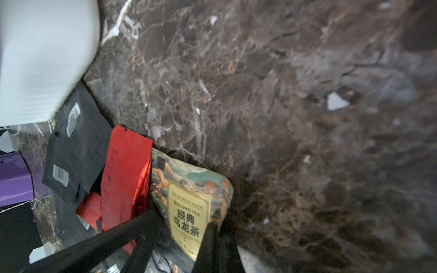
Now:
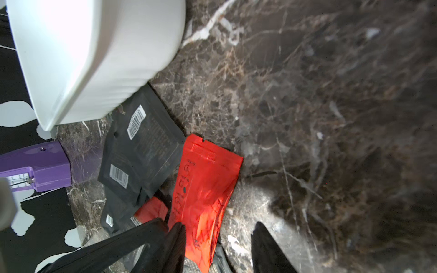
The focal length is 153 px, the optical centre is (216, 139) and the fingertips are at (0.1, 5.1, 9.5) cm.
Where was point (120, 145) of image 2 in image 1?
[60, 144]
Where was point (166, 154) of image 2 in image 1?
[97, 147]
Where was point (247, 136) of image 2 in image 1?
[154, 120]
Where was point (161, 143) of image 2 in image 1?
[92, 136]
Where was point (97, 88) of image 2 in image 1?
[14, 83]
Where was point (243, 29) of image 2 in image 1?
[140, 24]
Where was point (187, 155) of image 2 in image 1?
[112, 145]
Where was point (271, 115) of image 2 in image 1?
[167, 98]
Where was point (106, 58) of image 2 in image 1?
[4, 52]
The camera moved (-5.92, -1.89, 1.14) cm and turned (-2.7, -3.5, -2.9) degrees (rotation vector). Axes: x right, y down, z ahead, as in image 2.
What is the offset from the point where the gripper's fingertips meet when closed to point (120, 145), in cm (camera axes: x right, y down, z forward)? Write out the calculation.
Same point in image 1: (60, 144)
Lens distortion: small
With the camera's turn undone = (60, 144) rotated by (2.7, 3.5, 2.9) degrees = (78, 129)
Parallax in x = 78 - 120 = -42 px
Pixels from centre = 78 - 216 = -138 px
Depth = (focal length × move right - pixels from centre × move ahead) / parallax = (153 × (-5.92) - (-138) × 1.14) / (-42) = (-905.76 - (-157.32)) / (-42) = -748.44 / (-42) = 17.8 cm
Right of the camera = (x - centre x) × depth / focal length = (120 - 216) × 17.8 / 153 = -11.2 cm
Down from the camera = (y - centre y) × depth / focal length = (145 - 139) × 17.8 / 153 = 0.7 cm
From the fingertips = (right, down, depth) - fingertips = (-11.2, 0.7, 17.8) - (0.1, 5.1, 9.5) = (-11.3, -4.4, 8.3) cm
Between the fingers? no
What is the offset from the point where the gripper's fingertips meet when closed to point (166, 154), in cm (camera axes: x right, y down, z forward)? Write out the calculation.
Same point in image 1: (97, 147)
Lens distortion: small
With the camera's turn undone = (97, 147) rotated by (2.7, 3.5, 2.9) degrees = (111, 134)
Parallax in x = 111 - 166 = -55 px
Pixels from centre = 111 - 216 = -105 px
Depth = (focal length × move right - pixels from centre × move ahead) / parallax = (153 × (-5.92) - (-105) × 1.14) / (-55) = (-905.76 - (-119.7)) / (-55) = -786.06 / (-55) = 14.3 cm
Right of the camera = (x - centre x) × depth / focal length = (166 - 216) × 14.3 / 153 = -4.7 cm
Down from the camera = (y - centre y) × depth / focal length = (154 - 139) × 14.3 / 153 = 1.4 cm
From the fingertips = (right, down, depth) - fingertips = (-4.7, 1.4, 14.3) - (0.1, 5.1, 9.5) = (-4.8, -3.7, 4.8) cm
Between the fingers? no
